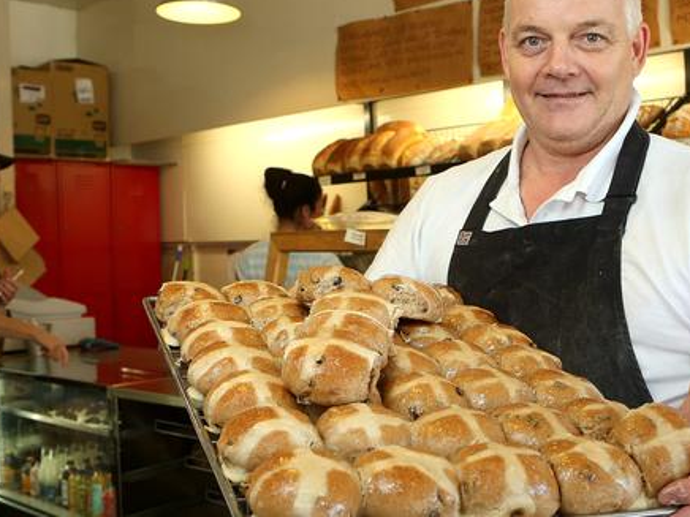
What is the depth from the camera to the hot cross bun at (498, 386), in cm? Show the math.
Opposite edges: (458, 389), (530, 389)
Physical size across the line of sight: about 9.4 cm
Size in the image = 530 - 458 = 72 px
Focal length: about 840 px
Distance from the camera = focal length * physical size / size in the image = 840 * 9.4 / 72 = 109.7 cm
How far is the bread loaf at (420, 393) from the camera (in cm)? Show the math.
Opposite edges: (383, 403), (457, 387)
Physical size across the line of sight: about 9.5 cm
Size in the image = sqrt((457 - 383)^2 + (403 - 387)^2) = 76 px
Distance from the camera = focal length * physical size / size in the image = 840 * 9.5 / 76 = 105.0 cm
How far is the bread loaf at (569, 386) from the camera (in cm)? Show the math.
Opposite edges: (529, 386), (599, 391)
Physical size across the line of sight: about 9.3 cm
Size in the image = sqrt((599 - 529)^2 + (391 - 386)^2) = 70 px
Distance from the camera = focal length * physical size / size in the image = 840 * 9.3 / 70 = 111.6 cm
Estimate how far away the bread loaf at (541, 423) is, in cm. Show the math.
Opposite edges: (501, 429), (578, 429)
Physical size across the line of sight: about 9.0 cm
Size in the image = 578 - 501 = 77 px
Distance from the camera = focal length * physical size / size in the image = 840 * 9.0 / 77 = 98.2 cm
